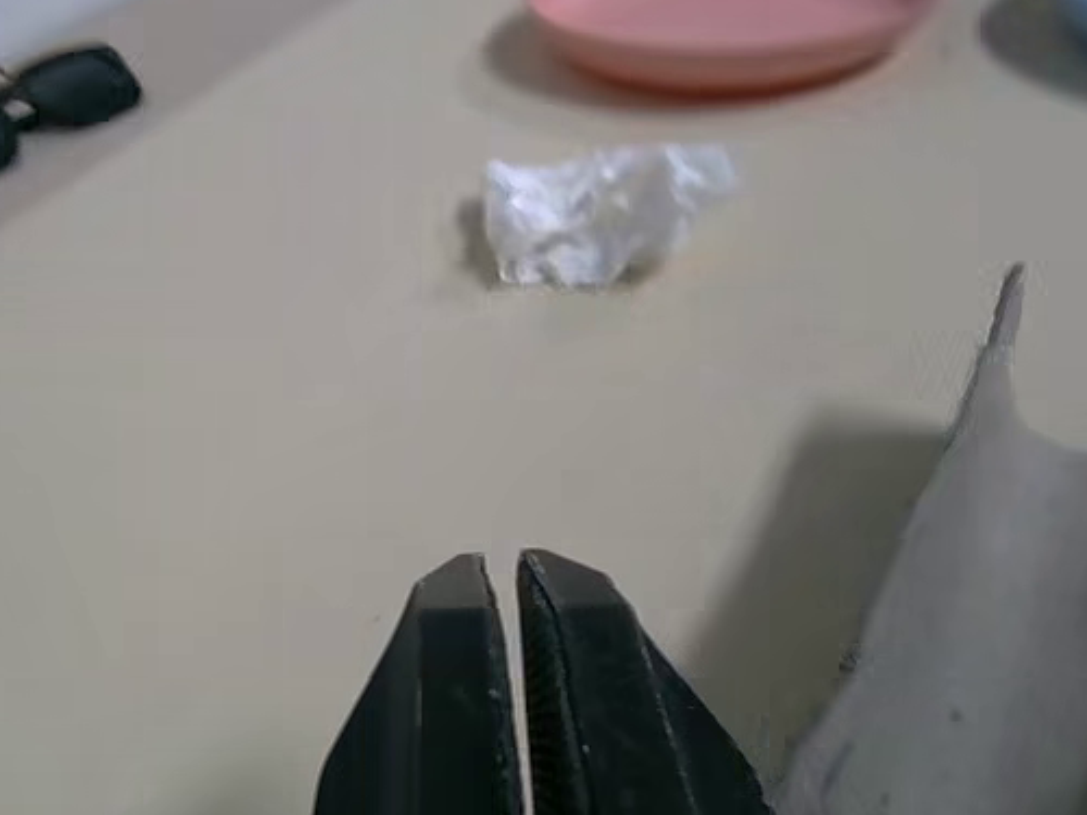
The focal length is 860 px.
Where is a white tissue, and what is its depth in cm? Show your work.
Position in the image: (575, 222)
Opposite edges: (485, 231), (706, 206)
Size in the image = √((706 - 485)² + (231 - 206)²) = 222 px
Real size ≈ 7.2 cm
Depth = focal length × real size / size in the image = 860 × 7.2 / 222 = 27.9 cm
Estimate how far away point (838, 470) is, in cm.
20.9
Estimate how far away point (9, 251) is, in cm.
36.9
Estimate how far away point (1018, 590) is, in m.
0.179
